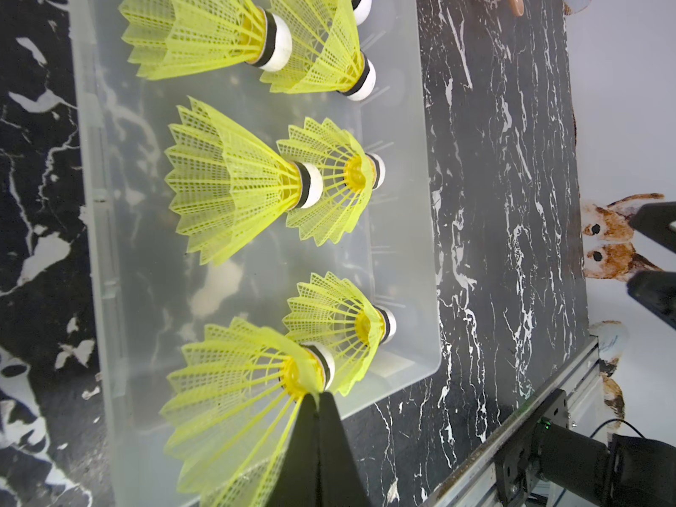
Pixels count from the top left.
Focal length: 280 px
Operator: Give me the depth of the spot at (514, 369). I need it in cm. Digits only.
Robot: 37.7
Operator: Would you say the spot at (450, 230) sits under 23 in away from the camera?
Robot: yes
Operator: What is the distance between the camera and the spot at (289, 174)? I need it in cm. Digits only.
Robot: 14.3
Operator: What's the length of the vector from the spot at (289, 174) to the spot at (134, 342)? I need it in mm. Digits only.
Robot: 108
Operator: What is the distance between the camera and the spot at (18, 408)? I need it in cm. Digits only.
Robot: 10.9
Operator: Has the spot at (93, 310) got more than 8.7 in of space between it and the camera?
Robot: no
